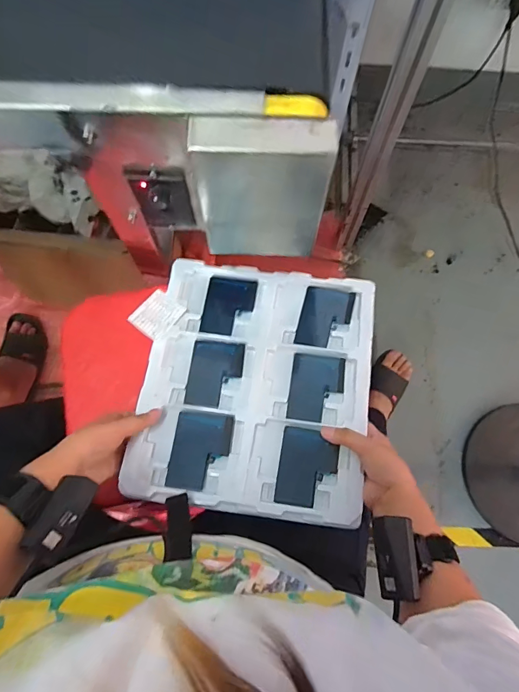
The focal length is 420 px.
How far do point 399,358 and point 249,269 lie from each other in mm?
596

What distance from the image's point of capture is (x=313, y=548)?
1.886 ft

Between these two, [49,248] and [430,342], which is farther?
[430,342]

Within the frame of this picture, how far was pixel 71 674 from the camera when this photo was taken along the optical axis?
0.176 meters

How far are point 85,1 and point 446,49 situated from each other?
2.982 feet

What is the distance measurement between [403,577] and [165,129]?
0.458 meters

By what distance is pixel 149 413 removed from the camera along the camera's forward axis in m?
0.496

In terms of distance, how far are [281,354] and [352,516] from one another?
8.52 inches

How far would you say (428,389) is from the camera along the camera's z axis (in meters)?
1.073

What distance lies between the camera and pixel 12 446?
547 millimetres

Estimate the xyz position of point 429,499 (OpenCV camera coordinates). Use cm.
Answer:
(42.2, 38.3, 100.1)

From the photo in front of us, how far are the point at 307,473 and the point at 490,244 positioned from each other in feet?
3.548

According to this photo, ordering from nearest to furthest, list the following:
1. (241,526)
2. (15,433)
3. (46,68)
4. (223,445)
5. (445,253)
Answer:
(223,445) < (15,433) < (241,526) < (46,68) < (445,253)

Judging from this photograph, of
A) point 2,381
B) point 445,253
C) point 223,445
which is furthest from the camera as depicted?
point 445,253

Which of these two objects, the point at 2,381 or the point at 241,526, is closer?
the point at 241,526

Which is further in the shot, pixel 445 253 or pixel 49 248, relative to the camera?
pixel 445 253

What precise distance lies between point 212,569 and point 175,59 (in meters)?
0.952

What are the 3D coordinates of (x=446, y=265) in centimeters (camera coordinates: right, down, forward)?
(53.3, -22.3, 119.9)

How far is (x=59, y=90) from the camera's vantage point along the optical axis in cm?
36.0

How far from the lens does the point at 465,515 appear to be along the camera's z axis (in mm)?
1001

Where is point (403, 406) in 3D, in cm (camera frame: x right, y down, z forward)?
(37.8, 16.2, 107.8)

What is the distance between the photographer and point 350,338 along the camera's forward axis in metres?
0.553

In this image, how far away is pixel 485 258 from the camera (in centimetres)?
121.1
